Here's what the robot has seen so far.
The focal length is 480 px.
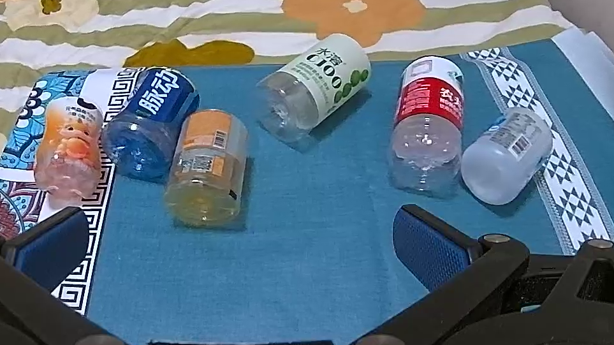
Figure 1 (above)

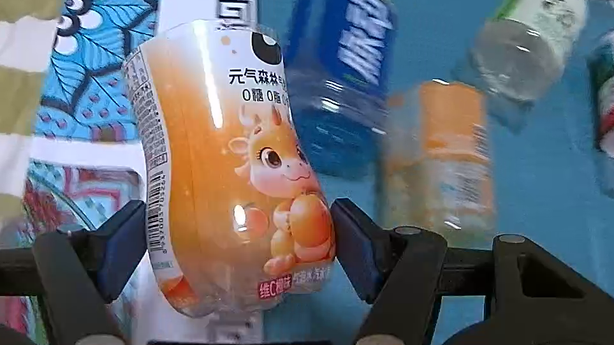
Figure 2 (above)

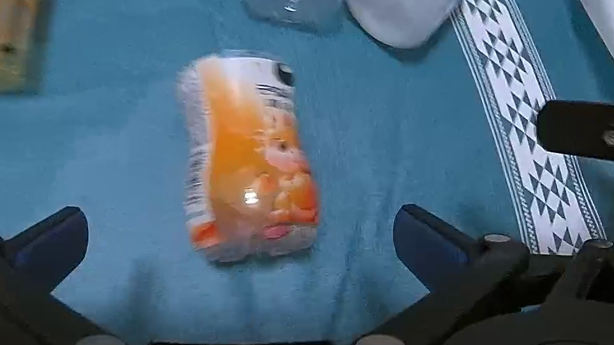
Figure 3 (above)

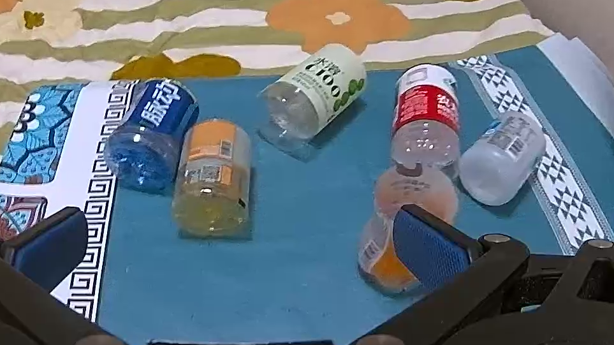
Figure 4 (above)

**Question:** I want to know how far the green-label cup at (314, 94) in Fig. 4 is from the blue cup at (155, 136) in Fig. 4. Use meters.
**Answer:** Roughly 0.142 m.

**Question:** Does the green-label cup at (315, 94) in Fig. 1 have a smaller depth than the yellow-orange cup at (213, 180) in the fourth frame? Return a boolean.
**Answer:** False

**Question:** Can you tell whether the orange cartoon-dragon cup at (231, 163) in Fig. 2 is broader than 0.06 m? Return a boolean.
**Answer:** False

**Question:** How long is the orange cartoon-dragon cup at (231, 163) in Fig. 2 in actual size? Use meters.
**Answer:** Roughly 0.086 m.

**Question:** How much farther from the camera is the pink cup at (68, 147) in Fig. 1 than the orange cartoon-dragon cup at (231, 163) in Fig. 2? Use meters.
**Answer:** 0.243 m.

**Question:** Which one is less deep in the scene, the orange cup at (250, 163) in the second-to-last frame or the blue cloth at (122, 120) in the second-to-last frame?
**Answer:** The orange cup.

